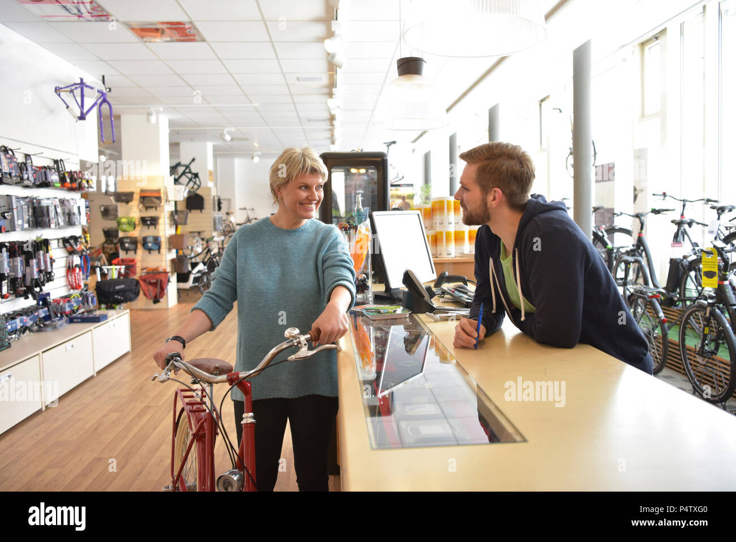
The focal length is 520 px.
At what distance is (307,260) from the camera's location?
1.89 metres

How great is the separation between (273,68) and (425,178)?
870 cm

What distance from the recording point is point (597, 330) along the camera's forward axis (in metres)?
1.74

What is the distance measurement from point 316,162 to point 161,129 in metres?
8.67

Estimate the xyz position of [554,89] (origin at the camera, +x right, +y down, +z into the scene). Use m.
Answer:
(2.91, -2.83, 8.05)

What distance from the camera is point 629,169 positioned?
6.64 metres

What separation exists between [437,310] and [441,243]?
4.83 ft

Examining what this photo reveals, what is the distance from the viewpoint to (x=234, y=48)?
609 cm

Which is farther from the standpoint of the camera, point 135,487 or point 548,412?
point 135,487

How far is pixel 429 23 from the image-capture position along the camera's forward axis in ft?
5.97

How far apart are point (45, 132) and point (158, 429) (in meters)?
3.51

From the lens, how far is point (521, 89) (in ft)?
25.6

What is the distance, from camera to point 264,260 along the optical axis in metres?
1.87

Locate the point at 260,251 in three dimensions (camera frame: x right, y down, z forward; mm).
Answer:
(-393, -72, 1880)

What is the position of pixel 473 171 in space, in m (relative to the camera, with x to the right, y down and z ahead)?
(0.39, -0.37, 1.90)

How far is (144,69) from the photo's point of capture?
677 cm

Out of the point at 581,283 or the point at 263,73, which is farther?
the point at 263,73

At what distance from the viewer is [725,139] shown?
17.1 ft

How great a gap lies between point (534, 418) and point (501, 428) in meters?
0.09

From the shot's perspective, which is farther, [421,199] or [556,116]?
[556,116]

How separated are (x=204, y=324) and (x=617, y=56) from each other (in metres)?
6.77

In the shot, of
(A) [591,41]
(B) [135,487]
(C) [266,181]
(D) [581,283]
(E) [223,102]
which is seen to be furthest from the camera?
(C) [266,181]

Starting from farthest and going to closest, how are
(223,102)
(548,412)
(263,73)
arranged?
(223,102) → (263,73) → (548,412)
